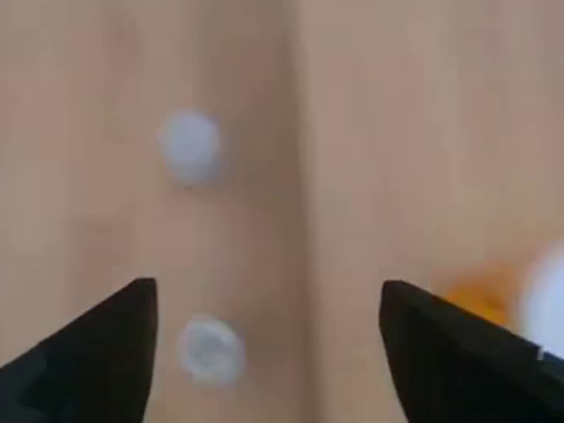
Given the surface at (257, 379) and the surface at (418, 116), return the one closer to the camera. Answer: surface at (418, 116)
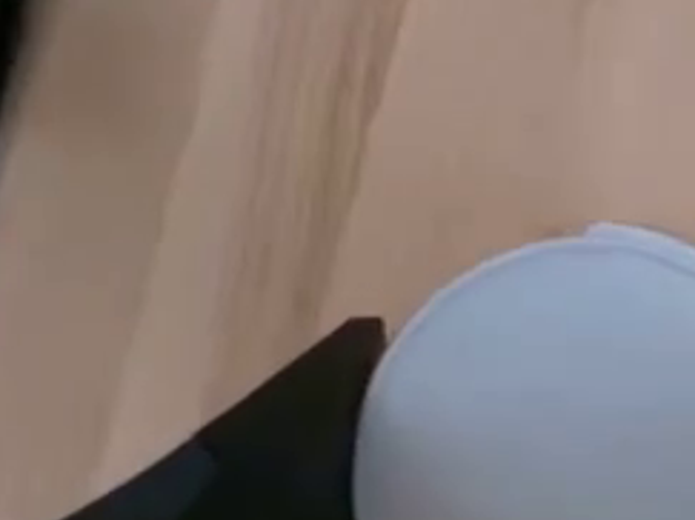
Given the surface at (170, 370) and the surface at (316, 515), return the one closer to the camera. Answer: surface at (316, 515)
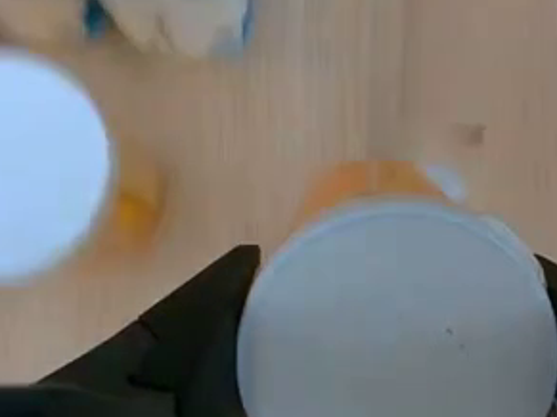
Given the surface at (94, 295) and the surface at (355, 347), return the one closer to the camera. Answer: surface at (355, 347)
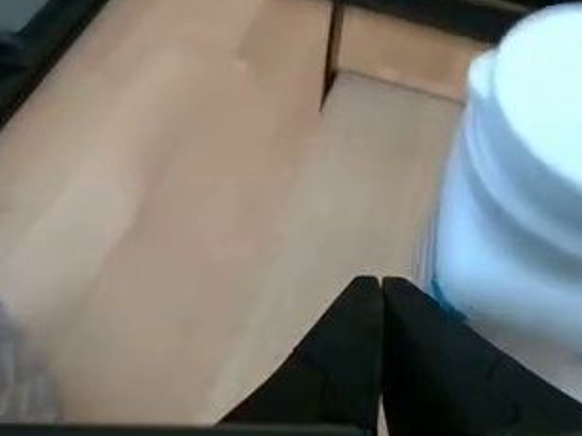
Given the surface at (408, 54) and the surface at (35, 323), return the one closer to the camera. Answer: surface at (35, 323)
